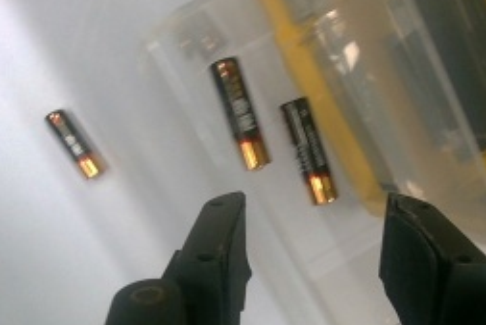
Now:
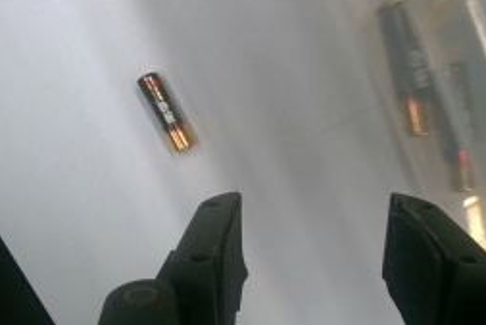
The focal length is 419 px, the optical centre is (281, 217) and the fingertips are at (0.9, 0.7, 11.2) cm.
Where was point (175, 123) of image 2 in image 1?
[83, 154]
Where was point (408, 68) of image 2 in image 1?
[234, 115]
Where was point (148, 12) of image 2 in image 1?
[51, 53]
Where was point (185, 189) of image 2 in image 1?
[101, 212]
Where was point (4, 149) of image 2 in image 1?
out of view
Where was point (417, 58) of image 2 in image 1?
[241, 106]
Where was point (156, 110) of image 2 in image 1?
[64, 143]
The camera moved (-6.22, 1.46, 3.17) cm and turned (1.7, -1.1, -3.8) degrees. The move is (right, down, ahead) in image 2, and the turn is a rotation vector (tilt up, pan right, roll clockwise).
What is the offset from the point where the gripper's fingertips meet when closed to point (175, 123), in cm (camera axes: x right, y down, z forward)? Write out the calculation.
In image 1: (83, 154)
Lens distortion: small
Without the rotation = (83, 154) rotated by (-1.7, 1.1, 3.8) degrees = (98, 155)
Disparity in x = 98 - 175 = -77 px
Pixels from centre = 98 - 281 = -183 px
Depth = (focal length * move right - pixels from centre * move ahead) / disparity = (419 * (-6.22) - (-183) * 3.17) / (-77) = (-2606.18 - (-580.11)) / (-77) = -2026.07 / (-77) = 26.3 cm
Right of the camera = (x - centre x) * depth / focal length = (175 - 281) * 26.3 / 419 = -6.7 cm
Down from the camera = (y - centre y) * depth / focal length = (123 - 217) * 26.3 / 419 = -5.9 cm
From the fingertips = (right, down, depth) - fingertips = (-6.7, -5.9, 26.3) - (0.9, 0.7, 11.2) = (-7.6, -6.6, 15.1) cm
Between the fingers? no
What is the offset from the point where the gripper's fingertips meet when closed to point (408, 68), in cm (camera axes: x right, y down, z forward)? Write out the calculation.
In image 1: (234, 115)
Lens distortion: small
Without the rotation = (234, 115) rotated by (-1.7, 1.1, 3.8) degrees = (249, 126)
Disparity in x = 249 - 408 = -159 px
Pixels from centre = 249 - 281 = -32 px
Depth = (focal length * move right - pixels from centre * move ahead) / disparity = (419 * (-6.22) - (-32) * 3.17) / (-159) = (-2606.18 - (-101.44)) / (-159) = -2504.74 / (-159) = 15.8 cm
Right of the camera = (x - centre x) * depth / focal length = (408 - 281) * 15.8 / 419 = 4.8 cm
Down from the camera = (y - centre y) * depth / focal length = (68 - 217) * 15.8 / 419 = -5.6 cm
From the fingertips = (right, down, depth) - fingertips = (4.8, -5.6, 15.8) - (0.9, 0.7, 11.2) = (3.9, -6.3, 4.6) cm
Between the fingers? no
